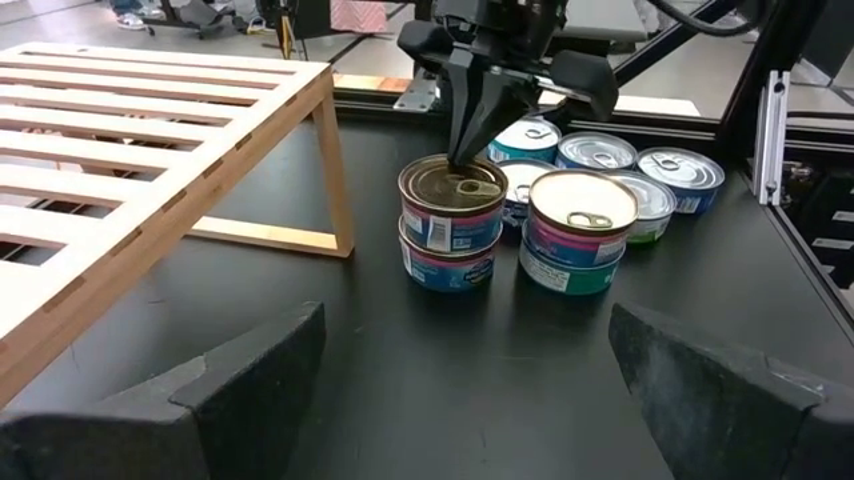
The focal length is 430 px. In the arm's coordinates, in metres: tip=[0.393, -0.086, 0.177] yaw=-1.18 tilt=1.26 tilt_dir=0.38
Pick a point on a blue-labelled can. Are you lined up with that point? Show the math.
Blue-labelled can: at (686, 171)
Where the gripper would land if lowered straight down: below the picture
Error right in the picture ≈ 0.265 m
Error up in the picture ≈ 0.334 m
Picture right, in the arm's axes = (cos(yaw), sin(yaw)) = (cos(-1.18), sin(-1.18)) = (0.381, -0.925)
Picture up, in the arm's axes = (-sin(yaw), cos(yaw)) = (0.925, 0.381)
Move = error right · picture right + error up · picture up = 0.265 · (0.381, -0.925) + 0.334 · (0.925, 0.381) = (0.410, -0.118) m
Target = tip + move = (0.393, -0.086) + (0.410, -0.118) = (0.803, -0.204) m
Distance to move = √(0.410² + (-0.118)²) = 0.427 m
Lined up (within 0.02 m)? 0.427 ≥ 0.02, so no
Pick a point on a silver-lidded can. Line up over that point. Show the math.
Silver-lidded can: at (591, 151)
Where the gripper would land if lowered straight down: below the picture
Error right in the picture ≈ 0.177 m
Error up in the picture ≈ 0.379 m
Picture right, in the arm's axes = (cos(yaw), sin(yaw)) = (cos(-1.18), sin(-1.18)) = (0.381, -0.925)
Picture up, in the arm's axes = (-sin(yaw), cos(yaw)) = (0.925, 0.381)
Move = error right · picture right + error up · picture up = 0.177 · (0.381, -0.925) + 0.379 · (0.925, 0.381) = (0.418, -0.019) m
Target = tip + move = (0.393, -0.086) + (0.418, -0.019) = (0.811, -0.105) m
Distance to move = √(0.418² + (-0.019)²) = 0.418 m
Lined up already (within 0.02 m)? 0.418 ≥ 0.02, so no
